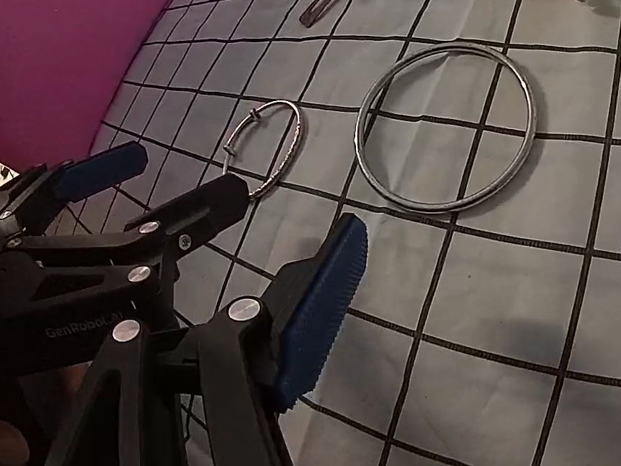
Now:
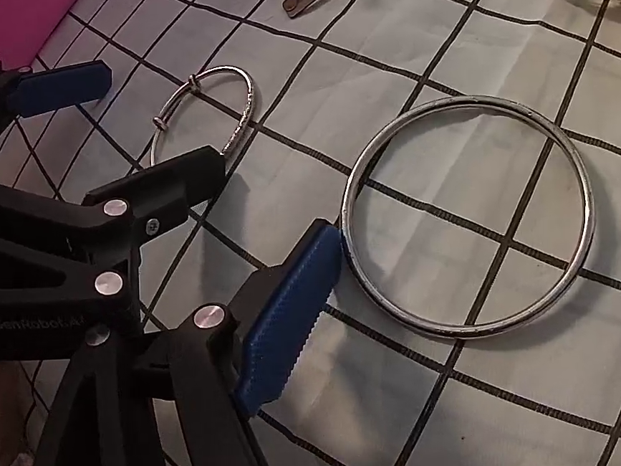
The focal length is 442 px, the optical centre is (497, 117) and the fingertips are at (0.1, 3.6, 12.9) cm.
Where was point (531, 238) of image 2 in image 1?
[498, 119]
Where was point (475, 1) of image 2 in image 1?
out of view
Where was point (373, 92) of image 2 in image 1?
[374, 57]
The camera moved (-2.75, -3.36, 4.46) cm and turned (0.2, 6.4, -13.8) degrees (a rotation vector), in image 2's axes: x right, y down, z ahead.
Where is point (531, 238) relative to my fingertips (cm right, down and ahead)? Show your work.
In image 1: (498, 119)
Lens distortion: small
With the camera's turn undone = (498, 119) rotated by (-0.2, -6.4, 13.8) degrees = (448, 115)
Disparity in y = 115 − 238 = -123 px
Pixels from centre = 115 − 117 = -2 px
Depth = (focal length × move down − pixels from centre × move ahead) ÷ disparity = (442 × (-3.36) − (-2) × 4.46) ÷ (-123) = (-1485.12 − (-8.92)) ÷ (-123) = -1476.2 ÷ (-123) = 12.0 cm
Right of the camera = (x − centre x) × depth ÷ focal length = (531 − 497) × 12.0 ÷ 442 = 0.9 cm
Down from the camera = (y − centre y) × depth ÷ focal length = (238 − 117) × 12.0 ÷ 442 = 3.3 cm
Offset = (right, down, depth) − fingertips = (0.9, 3.3, 12.0) − (0.1, 3.6, 12.9) = (0.8, -0.3, -0.9) cm
Between the fingers? yes
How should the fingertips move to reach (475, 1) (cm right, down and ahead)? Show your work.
In image 1: out of view, so can't triangulate
Depth ≈ 16.7 cm
Right of the camera = (x − centre x) × depth ÷ focal length = (475 − 497) × 16.7 ÷ 442 = -0.8 cm
Down from the camera = (y − centre y) × depth ÷ focal length = (1 − 117) × 16.7 ÷ 442 = -4.4 cm
Offset = (right, down, depth) − fingertips = (-0.8, -4.4, 16.7) − (0.1, 3.6, 12.9) = (-0.9, -8.0, 3.8) cm
Between the fingers? no
